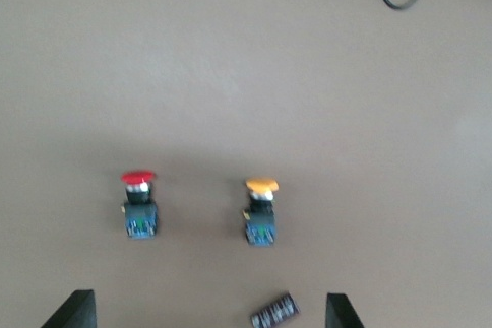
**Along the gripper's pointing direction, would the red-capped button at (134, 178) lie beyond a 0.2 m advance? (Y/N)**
Y

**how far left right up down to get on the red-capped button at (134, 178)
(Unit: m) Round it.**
left by 0.11 m and up by 0.00 m

